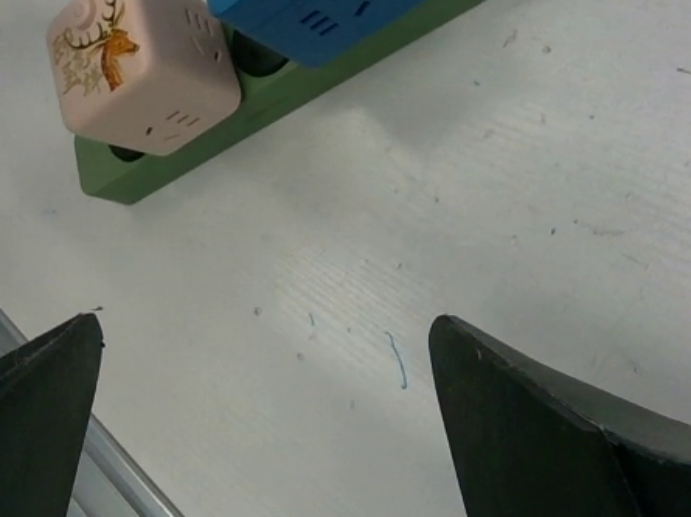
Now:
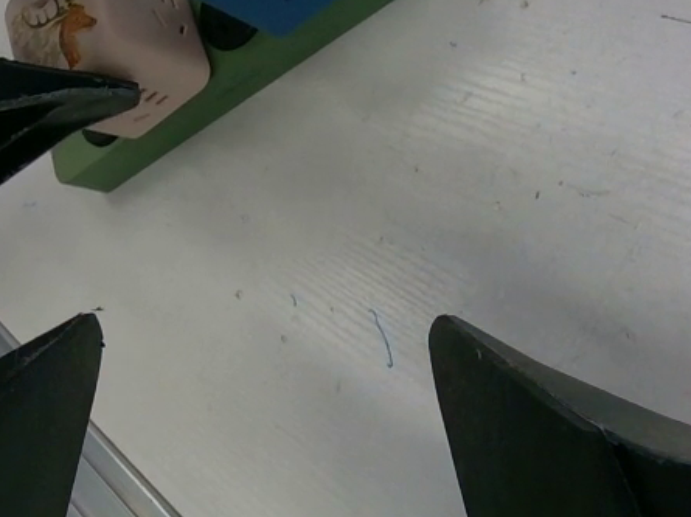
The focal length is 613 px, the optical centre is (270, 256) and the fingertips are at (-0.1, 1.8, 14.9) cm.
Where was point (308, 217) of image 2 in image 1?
[329, 240]
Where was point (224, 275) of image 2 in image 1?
[243, 292]
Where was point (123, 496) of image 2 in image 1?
[129, 498]
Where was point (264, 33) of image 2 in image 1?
[296, 63]
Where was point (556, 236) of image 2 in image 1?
[570, 272]
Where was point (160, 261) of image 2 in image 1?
[179, 275]
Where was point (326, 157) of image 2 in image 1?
[349, 184]
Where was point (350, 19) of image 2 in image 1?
[378, 53]
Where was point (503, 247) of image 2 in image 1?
[519, 279]
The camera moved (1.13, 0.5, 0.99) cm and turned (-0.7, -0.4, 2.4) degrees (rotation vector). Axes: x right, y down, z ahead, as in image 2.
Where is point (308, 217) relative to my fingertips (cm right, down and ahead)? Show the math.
Same point in image 1: (329, 240)
Lens distortion: small
With the camera's turn undone = (329, 240) rotated by (0.7, 0.4, -2.4) degrees = (332, 230)
Shift in x = 332 − 308 = 24 px
Pixels from centre = 332 − 270 = 62 px
Depth = (focal length × move right − pixels from centre × move ahead) ÷ shift = (613 × 1.13 − 62 × 0.99) ÷ 24 = (692.69 − 61.38) ÷ 24 = 631.31 ÷ 24 = 26.3 cm
Right of the camera = (x − centre x) × depth ÷ focal length = (308 − 270) × 26.3 ÷ 613 = 1.6 cm
Down from the camera = (y − centre y) × depth ÷ focal length = (217 − 256) × 26.3 ÷ 613 = -1.7 cm
From the fingertips = (right, down, depth) − fingertips = (1.6, -1.7, 26.3) − (-0.1, 1.8, 14.9) = (1.7, -3.5, 11.4) cm
Would closing now pinch that exact spot? no
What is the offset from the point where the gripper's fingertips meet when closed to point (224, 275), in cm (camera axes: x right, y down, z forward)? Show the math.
Same point in image 1: (243, 292)
Lens distortion: small
With the camera's turn undone = (243, 292) rotated by (0.7, 0.4, -2.4) degrees = (249, 285)
Shift in x = 249 − 224 = 25 px
Pixels from centre = 249 − 270 = -21 px
Depth = (focal length × move right − pixels from centre × move ahead) ÷ shift = (613 × 1.13 − (-21) × 0.99) ÷ 25 = (692.69 − (-20.79)) ÷ 25 = 713.48 ÷ 25 = 28.5 cm
Right of the camera = (x − centre x) × depth ÷ focal length = (224 − 270) × 28.5 ÷ 613 = -2.1 cm
Down from the camera = (y − centre y) × depth ÷ focal length = (275 − 256) × 28.5 ÷ 613 = 0.9 cm
From the fingertips = (right, down, depth) − fingertips = (-2.1, 0.9, 28.5) − (-0.1, 1.8, 14.9) = (-2.0, -0.9, 13.6) cm
Would closing now pinch that exact spot? no
